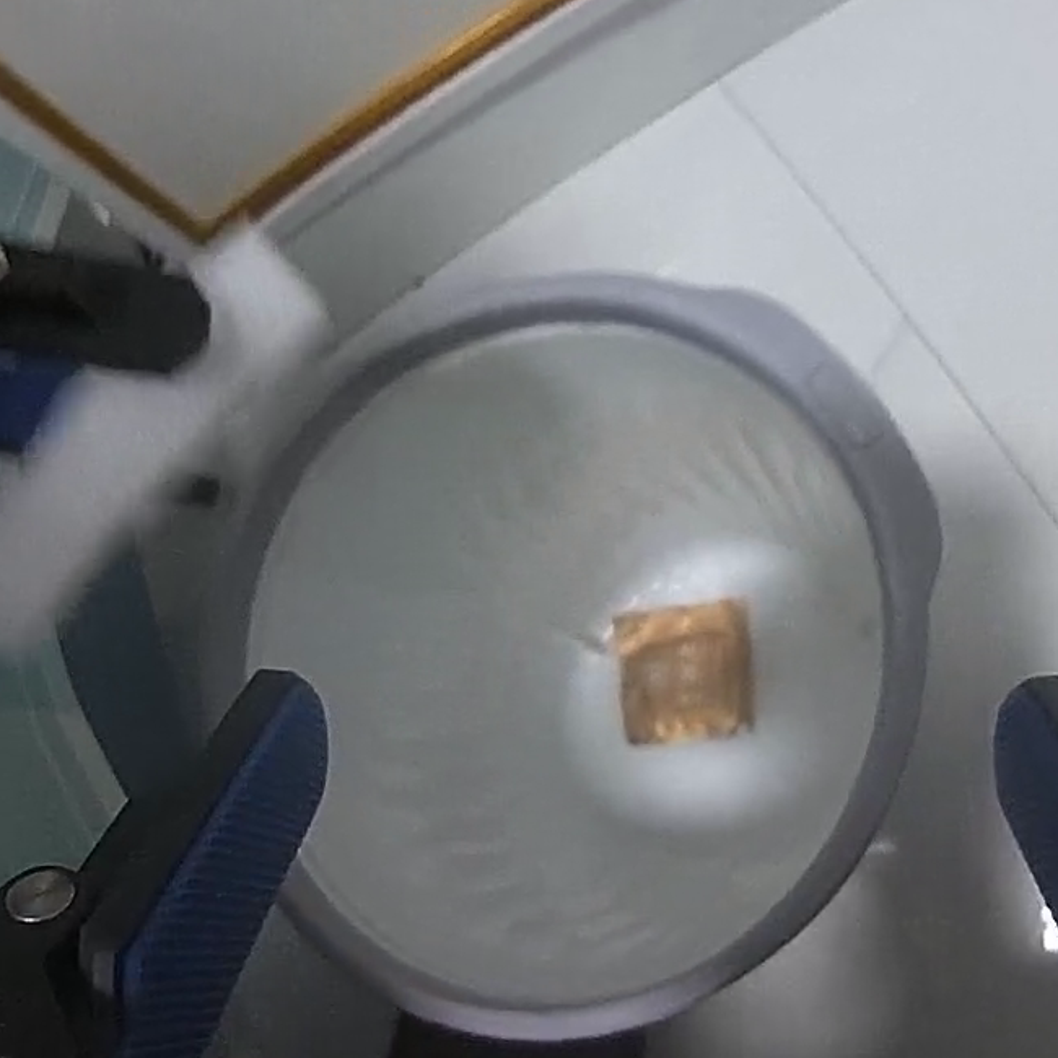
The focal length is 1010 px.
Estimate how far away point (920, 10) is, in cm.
55.2
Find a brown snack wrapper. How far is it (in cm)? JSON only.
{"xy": [681, 673], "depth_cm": 44.5}
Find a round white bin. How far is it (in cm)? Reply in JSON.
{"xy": [590, 686], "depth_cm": 45.0}
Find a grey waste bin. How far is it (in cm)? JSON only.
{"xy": [866, 427], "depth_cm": 24.0}
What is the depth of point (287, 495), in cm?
28.8
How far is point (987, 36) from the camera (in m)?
0.53
